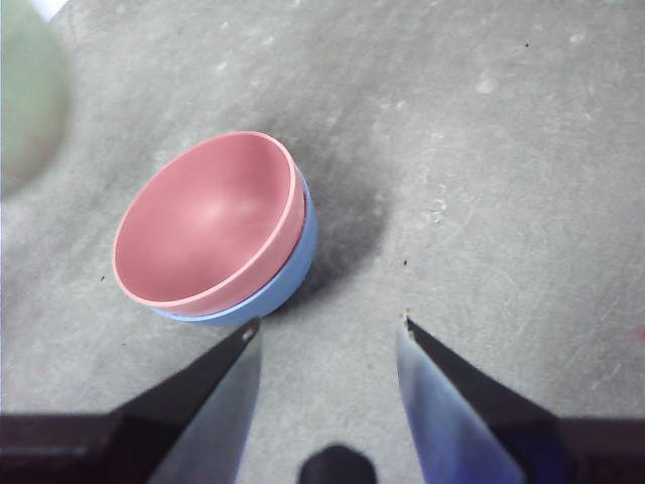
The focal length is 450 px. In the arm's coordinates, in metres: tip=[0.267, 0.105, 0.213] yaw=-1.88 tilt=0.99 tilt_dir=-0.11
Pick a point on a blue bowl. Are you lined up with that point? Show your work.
Blue bowl: at (278, 289)
Spot straight below the gripper: (420, 462)
Error right in the picture ≈ -0.078 m
Error up in the picture ≈ 0.101 m
Picture right, in the arm's axes = (cos(yaw), sin(yaw)) = (cos(-1.88), sin(-1.88)) = (-0.304, -0.953)
Picture up, in the arm's axes = (-sin(yaw), cos(yaw)) = (0.953, -0.304)
Move = error right * picture right + error up * picture up = -0.078 * (-0.304, -0.953) + 0.101 * (0.953, -0.304) = (0.120, 0.044) m
New position = tip + move = (0.267, 0.105) + (0.120, 0.044) = (0.387, 0.149) m
Length of the move = sqrt(0.120^2 + 0.044^2) = 0.128 m
Lined up (within 0.02 m)? 0.128 >= 0.02, so no
